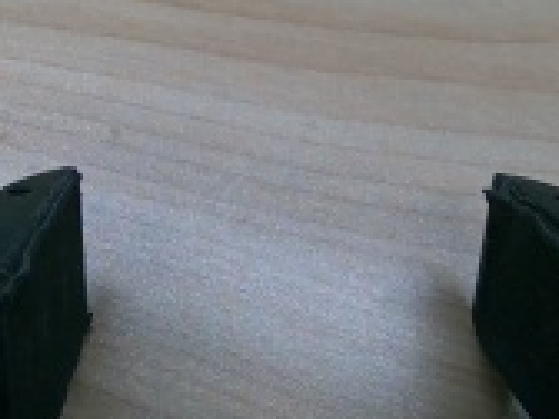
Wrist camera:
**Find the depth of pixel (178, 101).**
About 12.4 cm from the camera.

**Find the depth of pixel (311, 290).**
About 10.9 cm from the camera.

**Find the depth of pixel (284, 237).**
About 11.3 cm from the camera.

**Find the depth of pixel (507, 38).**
About 13.6 cm from the camera.

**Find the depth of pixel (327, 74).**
About 12.9 cm from the camera.

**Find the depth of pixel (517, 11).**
About 14.0 cm from the camera.

